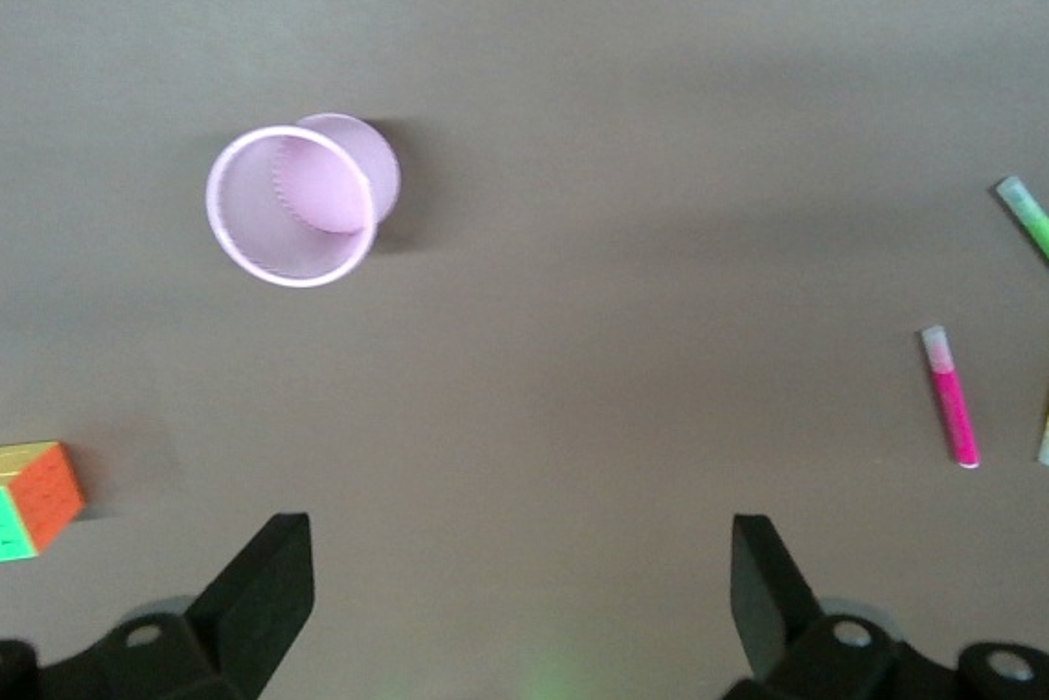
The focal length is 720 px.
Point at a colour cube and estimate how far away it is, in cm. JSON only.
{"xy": [23, 501], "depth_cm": 49.2}
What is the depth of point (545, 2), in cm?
45.0
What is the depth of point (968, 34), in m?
0.470
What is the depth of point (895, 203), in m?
0.507
